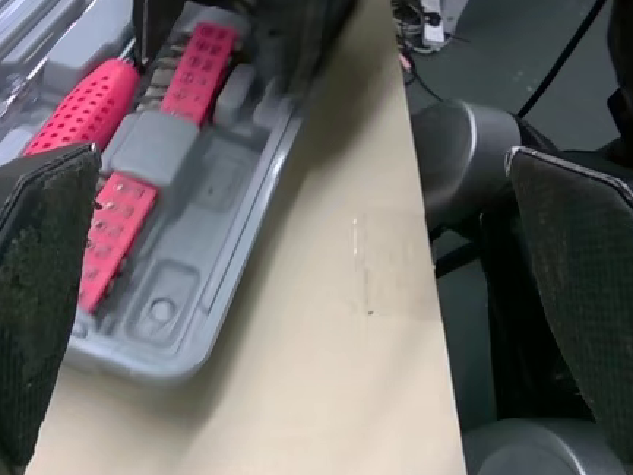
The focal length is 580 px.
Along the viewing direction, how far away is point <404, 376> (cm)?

Close to 18.3 cm.

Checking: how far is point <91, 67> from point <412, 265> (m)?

It comes to 0.139 m.

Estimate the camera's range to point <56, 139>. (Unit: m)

Approximately 0.177 m.

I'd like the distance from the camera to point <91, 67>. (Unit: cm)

20.3 cm or so.

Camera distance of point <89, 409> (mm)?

I'd estimate 157 mm.

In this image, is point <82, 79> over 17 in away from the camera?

No.

